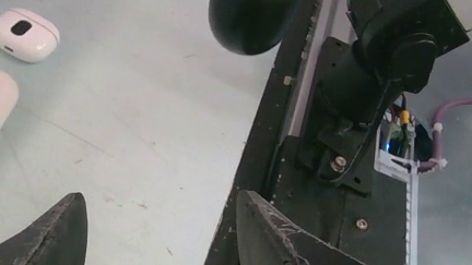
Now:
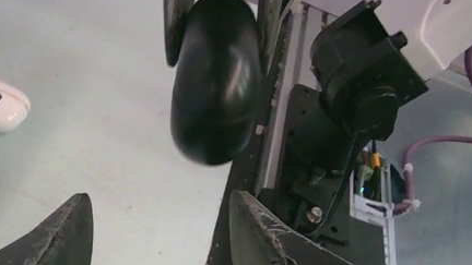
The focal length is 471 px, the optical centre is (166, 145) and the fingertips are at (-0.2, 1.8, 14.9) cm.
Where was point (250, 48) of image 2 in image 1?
out of view
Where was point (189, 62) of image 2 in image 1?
out of view
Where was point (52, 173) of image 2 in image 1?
[79, 105]
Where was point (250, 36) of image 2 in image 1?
out of view
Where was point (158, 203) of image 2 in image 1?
[182, 141]
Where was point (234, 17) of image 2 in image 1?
out of view
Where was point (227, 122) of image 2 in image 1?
out of view
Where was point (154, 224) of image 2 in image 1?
[177, 160]
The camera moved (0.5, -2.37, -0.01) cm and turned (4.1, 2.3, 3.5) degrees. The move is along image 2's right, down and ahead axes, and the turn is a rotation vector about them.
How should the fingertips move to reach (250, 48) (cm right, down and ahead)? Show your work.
Same point in image 1: out of view, so can't triangulate
Depth ~ 13.3 cm
Right of the camera = (x - centre x) * depth / focal length = (250 - 166) * 13.3 / 471 = 2.4 cm
Down from the camera = (y - centre y) * depth / focal length = (48 - 145) * 13.3 / 471 = -2.7 cm
Offset = (right, down, depth) - fingertips = (2.4, -2.7, 13.3) - (-0.2, 1.8, 14.9) = (2.6, -4.5, -1.6) cm
Between the fingers? no
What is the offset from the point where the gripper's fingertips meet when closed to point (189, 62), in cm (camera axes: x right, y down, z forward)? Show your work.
Same point in image 1: out of view, so can't triangulate
Depth ~ 13.2 cm
Right of the camera = (x - centre x) * depth / focal length = (189 - 166) * 13.2 / 471 = 0.6 cm
Down from the camera = (y - centre y) * depth / focal length = (62 - 145) * 13.2 / 471 = -2.3 cm
Offset = (right, down, depth) - fingertips = (0.6, -2.3, 13.2) - (-0.2, 1.8, 14.9) = (0.8, -4.1, -1.7) cm
Between the fingers? no
